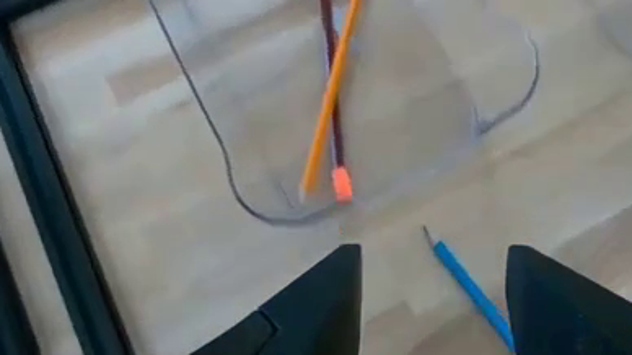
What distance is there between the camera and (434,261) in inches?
13.70

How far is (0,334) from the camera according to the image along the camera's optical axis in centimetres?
37.0

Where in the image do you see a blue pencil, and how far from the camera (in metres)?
(471, 289), 0.337 metres

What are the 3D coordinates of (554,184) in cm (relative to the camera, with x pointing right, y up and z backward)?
(16.5, -0.5, -34.6)

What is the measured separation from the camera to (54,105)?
41.0 centimetres

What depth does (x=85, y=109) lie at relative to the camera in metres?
0.406

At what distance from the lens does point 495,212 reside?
348 millimetres

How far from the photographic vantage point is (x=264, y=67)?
0.393m

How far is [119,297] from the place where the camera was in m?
0.374

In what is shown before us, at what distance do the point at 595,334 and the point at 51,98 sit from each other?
0.420 m

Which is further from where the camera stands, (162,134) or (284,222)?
(162,134)

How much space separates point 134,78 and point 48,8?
0.090 m

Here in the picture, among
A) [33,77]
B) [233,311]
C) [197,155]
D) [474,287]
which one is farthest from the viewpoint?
[33,77]

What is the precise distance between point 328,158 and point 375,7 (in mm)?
120

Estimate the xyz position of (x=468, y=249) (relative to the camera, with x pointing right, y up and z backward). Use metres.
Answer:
(0.103, -0.049, -0.346)

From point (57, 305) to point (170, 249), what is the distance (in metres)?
0.079

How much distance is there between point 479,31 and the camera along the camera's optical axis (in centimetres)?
37.6
